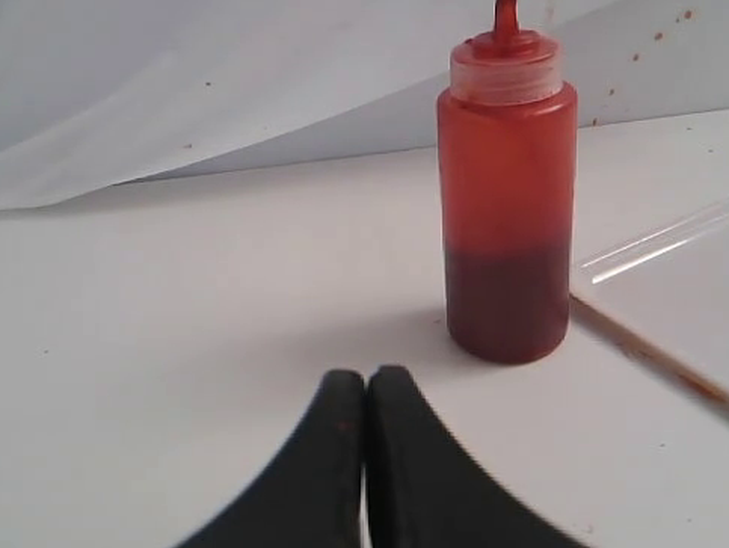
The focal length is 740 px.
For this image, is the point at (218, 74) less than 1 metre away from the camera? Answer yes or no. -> Yes.
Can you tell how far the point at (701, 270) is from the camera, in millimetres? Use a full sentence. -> The estimated depth of the point at (701, 270) from the camera is 481 millimetres.
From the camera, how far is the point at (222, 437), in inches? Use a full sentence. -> The depth of the point at (222, 437) is 15.4 inches.
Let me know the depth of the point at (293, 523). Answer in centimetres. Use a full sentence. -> The range from the camera to the point at (293, 523) is 7.5 centimetres.
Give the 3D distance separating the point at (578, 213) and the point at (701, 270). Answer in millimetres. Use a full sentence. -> In the real scene, the point at (578, 213) and the point at (701, 270) are separated by 108 millimetres, point to point.
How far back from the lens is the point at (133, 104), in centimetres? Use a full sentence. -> Along the camera's viewing axis, the point at (133, 104) is 60.3 centimetres out.
